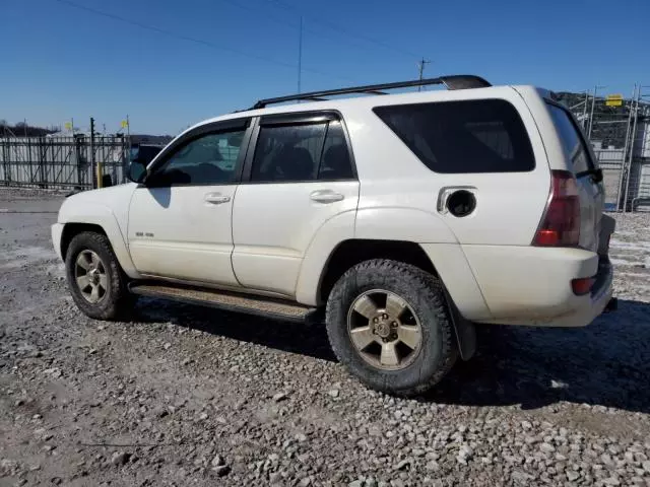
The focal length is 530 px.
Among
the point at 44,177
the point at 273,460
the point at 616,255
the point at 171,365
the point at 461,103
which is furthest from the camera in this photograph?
the point at 44,177

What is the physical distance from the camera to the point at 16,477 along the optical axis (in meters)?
2.60

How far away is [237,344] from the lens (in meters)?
4.47

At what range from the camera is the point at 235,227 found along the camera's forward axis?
3975mm

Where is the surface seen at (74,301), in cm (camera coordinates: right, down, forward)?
(-256, 60, 541)

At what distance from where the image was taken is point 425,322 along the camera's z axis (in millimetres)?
3262

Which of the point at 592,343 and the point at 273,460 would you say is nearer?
the point at 273,460

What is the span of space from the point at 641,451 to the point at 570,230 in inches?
48.5

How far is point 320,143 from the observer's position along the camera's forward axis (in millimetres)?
3750

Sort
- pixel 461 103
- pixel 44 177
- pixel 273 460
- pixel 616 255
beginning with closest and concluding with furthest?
pixel 273 460
pixel 461 103
pixel 616 255
pixel 44 177

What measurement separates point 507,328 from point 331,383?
1.95m

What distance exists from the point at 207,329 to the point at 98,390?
1.38m

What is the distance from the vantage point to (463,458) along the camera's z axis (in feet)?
9.11

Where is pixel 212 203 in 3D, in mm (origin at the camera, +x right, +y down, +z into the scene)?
(-872, -312, 4109)

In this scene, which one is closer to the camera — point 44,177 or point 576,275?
point 576,275

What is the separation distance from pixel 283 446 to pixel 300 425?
0.82 ft

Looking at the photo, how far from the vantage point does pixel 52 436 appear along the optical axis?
2.97 meters

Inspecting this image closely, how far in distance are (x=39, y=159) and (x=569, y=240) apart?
2506 cm

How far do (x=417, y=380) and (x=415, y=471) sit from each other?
722 mm

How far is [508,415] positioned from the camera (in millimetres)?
3232

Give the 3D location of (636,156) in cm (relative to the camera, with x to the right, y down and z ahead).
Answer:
(955, -266, 1622)

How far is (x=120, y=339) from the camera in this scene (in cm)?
458
